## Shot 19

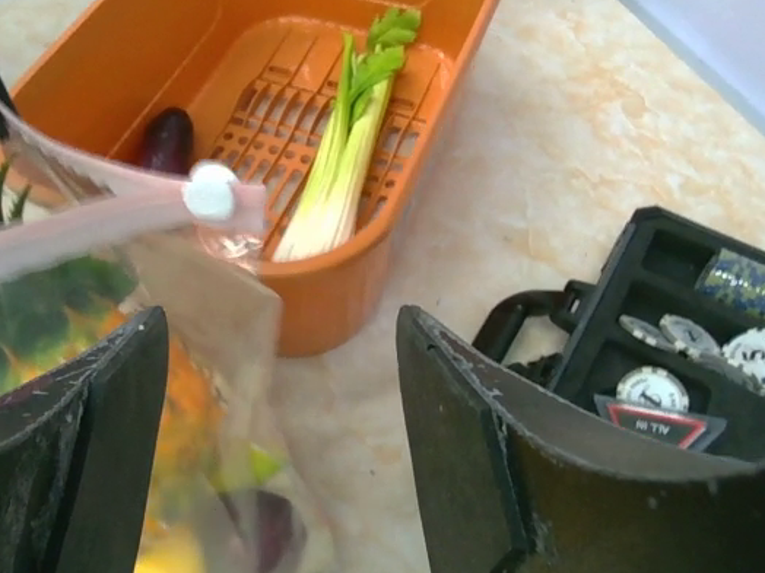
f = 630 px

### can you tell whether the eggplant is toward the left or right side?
left

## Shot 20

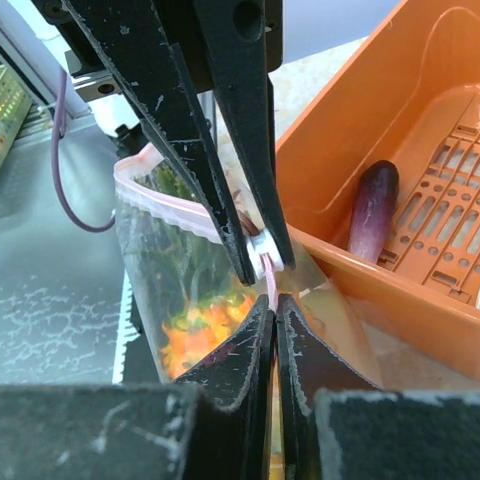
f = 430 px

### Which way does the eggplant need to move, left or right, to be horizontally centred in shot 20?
left

